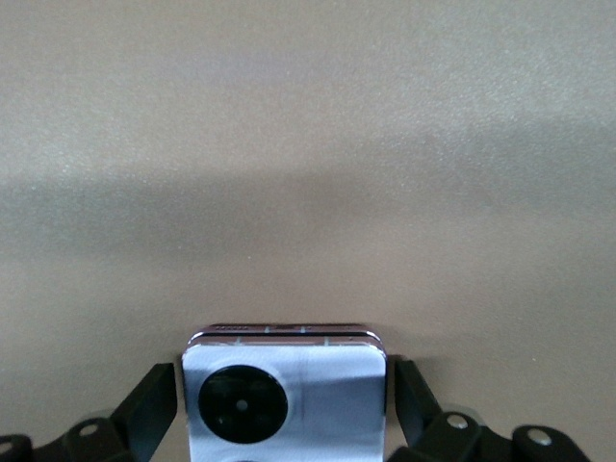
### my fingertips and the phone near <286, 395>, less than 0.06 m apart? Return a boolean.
true

